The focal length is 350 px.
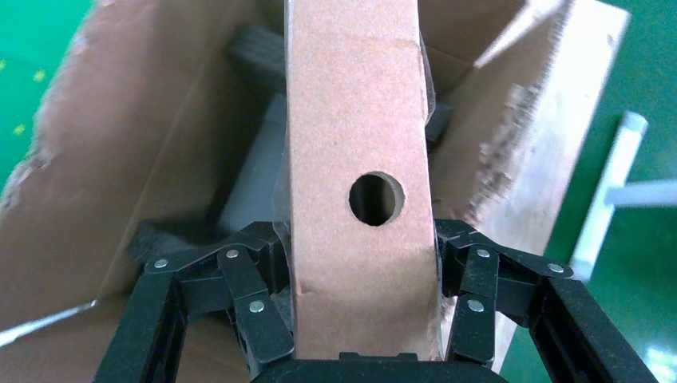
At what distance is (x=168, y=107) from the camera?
0.365 metres

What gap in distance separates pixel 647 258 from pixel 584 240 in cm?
22.0

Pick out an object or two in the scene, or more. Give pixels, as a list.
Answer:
- box (355,120)

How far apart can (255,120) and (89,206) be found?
25.2 centimetres

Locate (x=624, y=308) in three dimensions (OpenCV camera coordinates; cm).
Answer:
(91.7, 36.5, 111.3)

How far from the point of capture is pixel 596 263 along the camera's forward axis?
3.646ft

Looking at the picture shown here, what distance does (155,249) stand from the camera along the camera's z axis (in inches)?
15.31

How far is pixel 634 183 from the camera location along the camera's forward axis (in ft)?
3.591

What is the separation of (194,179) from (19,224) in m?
0.229

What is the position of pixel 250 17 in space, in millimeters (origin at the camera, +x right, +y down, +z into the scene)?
(-113, -221, 431)

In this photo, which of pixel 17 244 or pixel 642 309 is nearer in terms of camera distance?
pixel 17 244

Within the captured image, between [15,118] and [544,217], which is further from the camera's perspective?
[544,217]

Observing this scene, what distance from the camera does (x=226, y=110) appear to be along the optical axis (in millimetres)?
478

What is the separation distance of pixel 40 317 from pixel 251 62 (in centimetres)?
32.9

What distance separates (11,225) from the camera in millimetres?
244

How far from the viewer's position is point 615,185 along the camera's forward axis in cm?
107.9

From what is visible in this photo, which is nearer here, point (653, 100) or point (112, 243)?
point (112, 243)

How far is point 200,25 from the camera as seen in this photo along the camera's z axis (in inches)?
14.25
